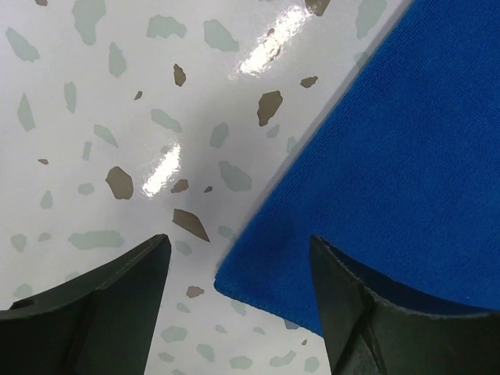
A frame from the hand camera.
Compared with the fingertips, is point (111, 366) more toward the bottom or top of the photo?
bottom
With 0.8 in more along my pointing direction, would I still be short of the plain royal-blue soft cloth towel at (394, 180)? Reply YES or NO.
YES
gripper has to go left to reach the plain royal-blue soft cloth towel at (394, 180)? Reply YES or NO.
NO
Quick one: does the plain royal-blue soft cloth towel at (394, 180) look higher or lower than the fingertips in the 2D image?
higher
